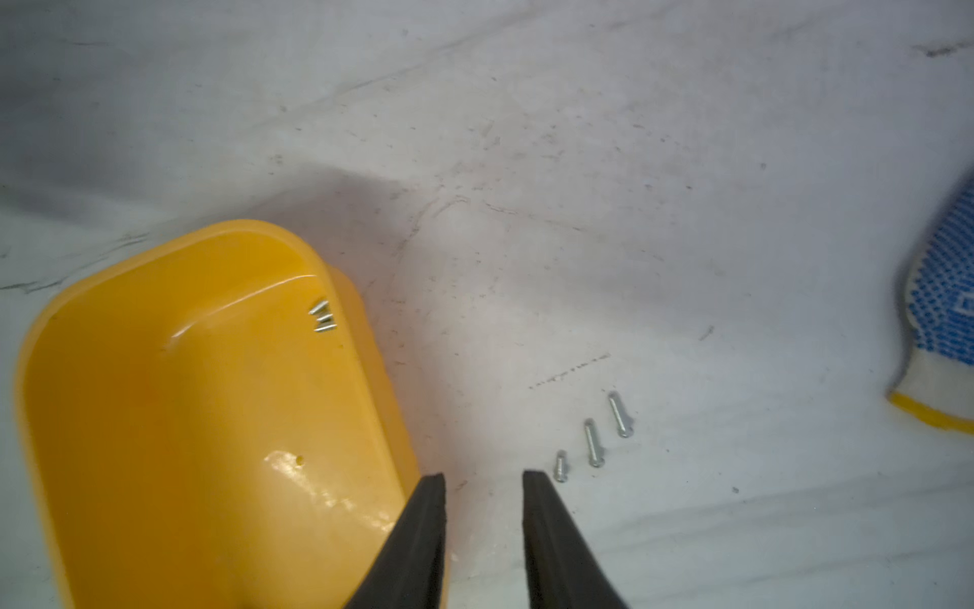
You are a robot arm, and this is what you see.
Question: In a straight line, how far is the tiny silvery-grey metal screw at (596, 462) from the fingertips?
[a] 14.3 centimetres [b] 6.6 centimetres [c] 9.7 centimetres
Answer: a

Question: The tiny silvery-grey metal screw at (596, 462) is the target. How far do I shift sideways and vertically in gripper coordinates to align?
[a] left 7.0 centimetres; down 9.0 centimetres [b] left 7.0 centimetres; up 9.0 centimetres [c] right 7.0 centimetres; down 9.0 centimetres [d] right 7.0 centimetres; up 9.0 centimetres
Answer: c

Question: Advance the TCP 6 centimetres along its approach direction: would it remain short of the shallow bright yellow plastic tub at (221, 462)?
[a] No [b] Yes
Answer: b

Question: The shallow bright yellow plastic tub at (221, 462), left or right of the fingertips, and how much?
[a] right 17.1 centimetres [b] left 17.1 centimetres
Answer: b

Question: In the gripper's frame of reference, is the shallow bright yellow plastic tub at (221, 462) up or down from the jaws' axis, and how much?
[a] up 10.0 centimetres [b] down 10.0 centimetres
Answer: b

